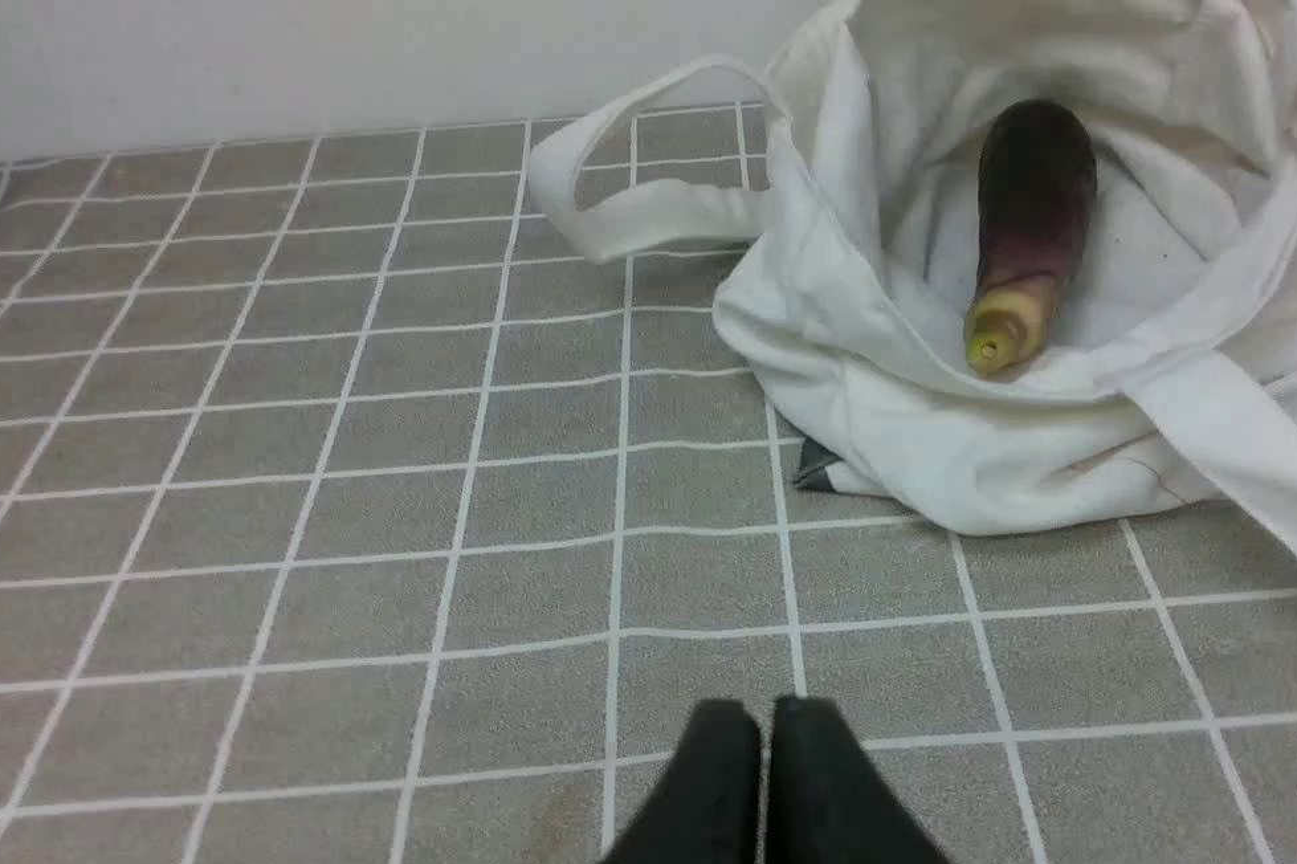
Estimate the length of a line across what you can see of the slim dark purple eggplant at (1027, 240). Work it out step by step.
True size: about 3.3 cm
Edges: (979, 236), (1085, 245)
Size in the image = sqrt((1085 - 979)^2 + (245 - 236)^2) = 106 px
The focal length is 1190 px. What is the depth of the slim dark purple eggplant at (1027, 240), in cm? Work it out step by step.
Depth = focal length * true size / size in the image = 1190 * 3.3 / 106 = 37.0 cm
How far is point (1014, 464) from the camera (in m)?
0.311
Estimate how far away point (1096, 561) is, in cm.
31.9
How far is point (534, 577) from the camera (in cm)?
32.3
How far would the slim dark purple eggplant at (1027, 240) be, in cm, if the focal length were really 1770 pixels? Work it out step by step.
Depth = focal length * true size / size in the image = 1770 * 3.3 / 106 = 55.1 cm
